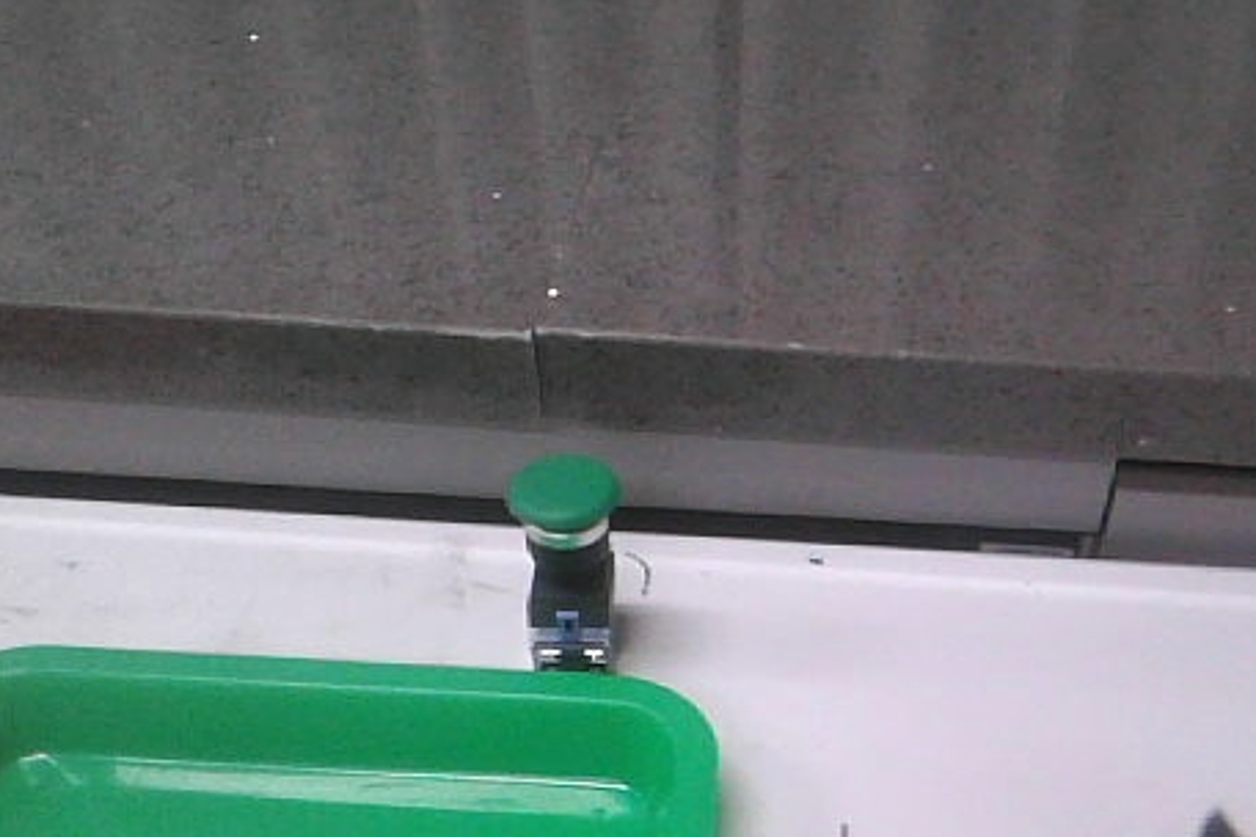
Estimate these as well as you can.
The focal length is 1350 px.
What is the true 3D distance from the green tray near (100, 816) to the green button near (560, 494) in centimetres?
17.9 centimeters.
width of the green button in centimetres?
3.7 centimeters.
